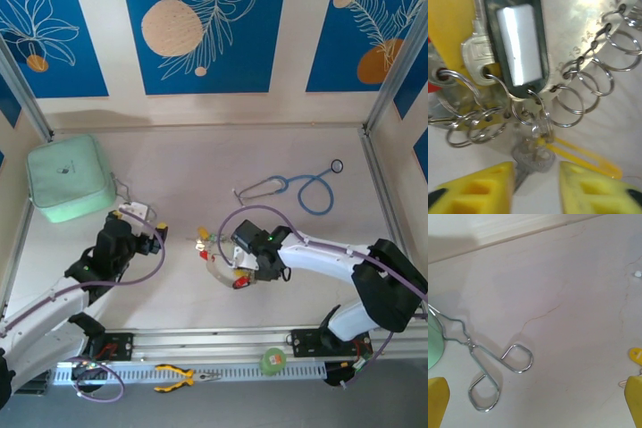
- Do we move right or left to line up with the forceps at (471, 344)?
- Left
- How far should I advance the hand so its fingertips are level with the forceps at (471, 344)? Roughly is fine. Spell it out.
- Seventeen centimetres
